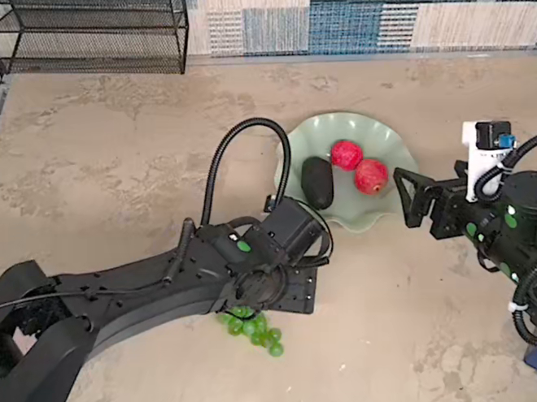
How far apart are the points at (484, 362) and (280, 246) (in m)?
0.395
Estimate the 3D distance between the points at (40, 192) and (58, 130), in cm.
14.0
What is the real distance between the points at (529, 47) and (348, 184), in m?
0.537
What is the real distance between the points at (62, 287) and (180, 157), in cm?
60.3
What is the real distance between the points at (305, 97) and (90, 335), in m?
0.763
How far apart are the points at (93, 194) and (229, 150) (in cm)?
38.5
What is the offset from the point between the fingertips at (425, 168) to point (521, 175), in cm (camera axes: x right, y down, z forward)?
5.1, -0.8, -17.9
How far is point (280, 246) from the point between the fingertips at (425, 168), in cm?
24.2
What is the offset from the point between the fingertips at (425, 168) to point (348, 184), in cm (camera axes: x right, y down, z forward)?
-7.1, 4.6, 23.1
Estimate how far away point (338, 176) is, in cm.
103.1
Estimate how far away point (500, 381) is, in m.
0.847
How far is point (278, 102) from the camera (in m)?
1.167
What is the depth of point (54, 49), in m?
1.234
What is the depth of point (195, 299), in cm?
58.1
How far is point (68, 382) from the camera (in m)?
0.464
